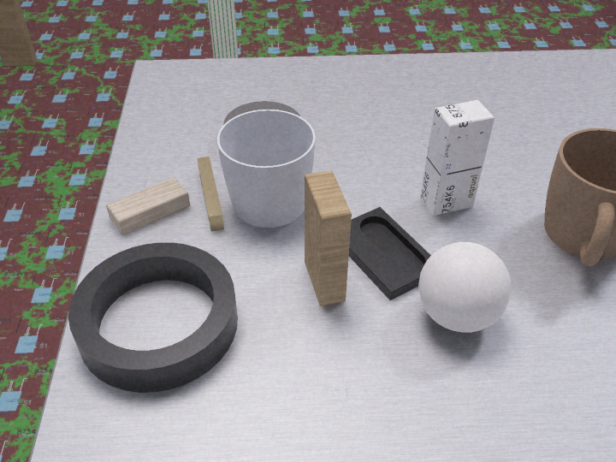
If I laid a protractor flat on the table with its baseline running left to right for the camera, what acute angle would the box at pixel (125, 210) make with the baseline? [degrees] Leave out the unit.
36
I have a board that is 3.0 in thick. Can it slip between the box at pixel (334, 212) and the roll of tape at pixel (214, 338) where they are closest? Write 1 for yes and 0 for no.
0
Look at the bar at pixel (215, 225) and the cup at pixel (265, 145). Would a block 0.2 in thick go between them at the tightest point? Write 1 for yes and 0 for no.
1
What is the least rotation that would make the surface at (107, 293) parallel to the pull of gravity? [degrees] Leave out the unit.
0
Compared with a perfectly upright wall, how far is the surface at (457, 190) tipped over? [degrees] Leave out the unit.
0
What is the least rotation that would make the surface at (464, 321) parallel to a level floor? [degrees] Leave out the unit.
89
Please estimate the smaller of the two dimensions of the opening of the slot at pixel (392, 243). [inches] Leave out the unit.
0.9
